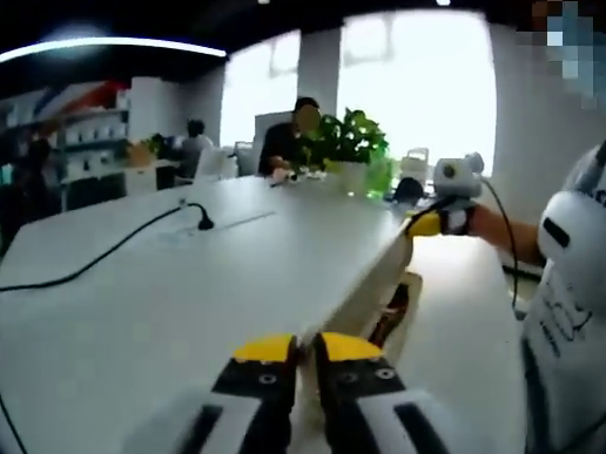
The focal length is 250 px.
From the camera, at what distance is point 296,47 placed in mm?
2761

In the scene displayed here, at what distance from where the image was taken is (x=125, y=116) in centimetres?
343.3

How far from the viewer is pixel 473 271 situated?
36.1 centimetres

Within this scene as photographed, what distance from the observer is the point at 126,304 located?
239mm

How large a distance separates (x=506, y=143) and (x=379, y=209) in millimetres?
1996

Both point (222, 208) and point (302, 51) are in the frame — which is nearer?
point (222, 208)

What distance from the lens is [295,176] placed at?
1152mm

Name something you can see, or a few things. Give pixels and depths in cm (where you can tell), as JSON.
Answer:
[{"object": "long beige case lid", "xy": [367, 288], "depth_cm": 16.8}, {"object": "green plant", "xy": [349, 141], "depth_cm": 97.9}, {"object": "plug", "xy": [203, 223], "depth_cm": 50.5}, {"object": "white table", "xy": [149, 299], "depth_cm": 25.8}, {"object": "white shirt", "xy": [584, 299]}]

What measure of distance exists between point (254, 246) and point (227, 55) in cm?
449.6

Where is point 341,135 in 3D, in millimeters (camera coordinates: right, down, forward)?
(159, -386, 980)

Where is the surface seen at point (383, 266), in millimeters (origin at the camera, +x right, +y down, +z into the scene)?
(74, 37, 215)

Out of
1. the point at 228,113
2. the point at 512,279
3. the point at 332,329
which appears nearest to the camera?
the point at 332,329

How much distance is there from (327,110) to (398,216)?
2.486 m

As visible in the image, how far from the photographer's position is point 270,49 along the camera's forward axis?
3003 millimetres

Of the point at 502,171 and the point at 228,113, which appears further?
the point at 228,113

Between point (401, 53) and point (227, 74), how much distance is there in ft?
9.947

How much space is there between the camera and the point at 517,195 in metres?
1.645

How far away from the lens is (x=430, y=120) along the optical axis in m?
2.077
